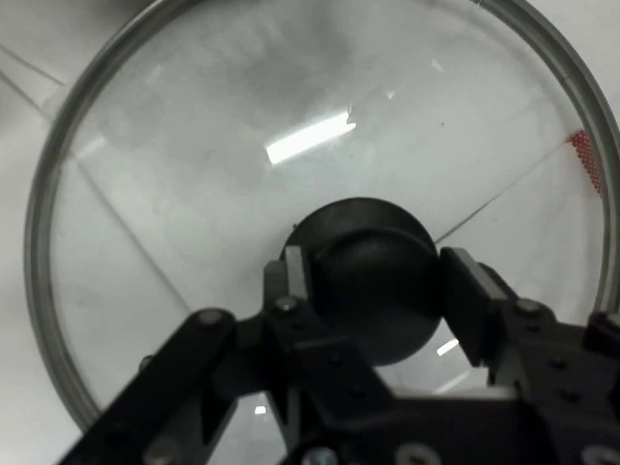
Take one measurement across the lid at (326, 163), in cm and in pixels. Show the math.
Actual size ~ 23.9 cm
Edge pixels: (27, 227), (606, 104)
Size in the image = sqrt((606 - 27)**2 + (227 - 104)**2) = 592 px
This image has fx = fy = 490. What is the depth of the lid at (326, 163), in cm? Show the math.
Distance from the camera = focal length * actual size / size in the image = 490 * 23.9 / 592 = 19.8 cm
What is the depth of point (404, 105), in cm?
21.7
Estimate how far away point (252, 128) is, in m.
0.21
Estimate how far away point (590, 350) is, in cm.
11.8
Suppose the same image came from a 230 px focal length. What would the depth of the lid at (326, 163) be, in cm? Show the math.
Distance from the camera = focal length * actual size / size in the image = 230 * 23.9 / 592 = 9.3 cm
